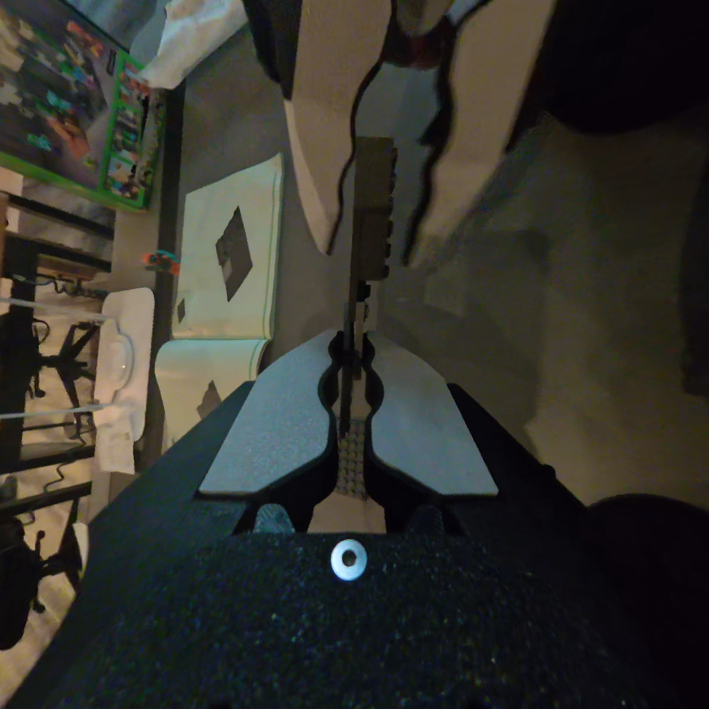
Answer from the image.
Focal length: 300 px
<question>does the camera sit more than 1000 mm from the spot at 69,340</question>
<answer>Yes.</answer>
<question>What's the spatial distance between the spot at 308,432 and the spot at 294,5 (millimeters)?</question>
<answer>The vector from the spot at 308,432 to the spot at 294,5 has a length of 124 mm.</answer>
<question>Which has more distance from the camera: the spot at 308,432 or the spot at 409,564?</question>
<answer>Looking at the spot at 409,564 and the spot at 308,432, the one further back is the spot at 308,432.</answer>
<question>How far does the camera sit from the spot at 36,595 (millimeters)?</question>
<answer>The range from the camera to the spot at 36,595 is 1534 mm.</answer>
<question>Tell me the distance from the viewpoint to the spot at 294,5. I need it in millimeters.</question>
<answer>Seen from the camera, the spot at 294,5 lies at a depth of 88 mm.</answer>
